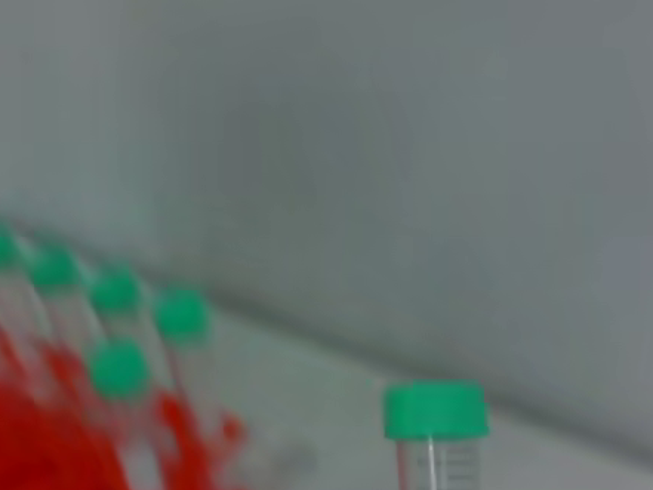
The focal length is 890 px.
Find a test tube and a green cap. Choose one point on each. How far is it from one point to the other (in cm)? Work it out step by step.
Test tube: at (142, 440), depth ≈ 35.0 cm
Green cap: at (116, 363), depth ≈ 32.9 cm
Offset across the image ≈ 3.2 cm
Depth offset = 35.0 - 32.9 = 2.1 cm
Distance = √(offset across the image² + depth offset²) = √(3.2² + 2.1²) = 3.8 cm
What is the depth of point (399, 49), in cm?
41.3
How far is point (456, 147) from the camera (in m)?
0.421
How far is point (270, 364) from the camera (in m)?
0.522
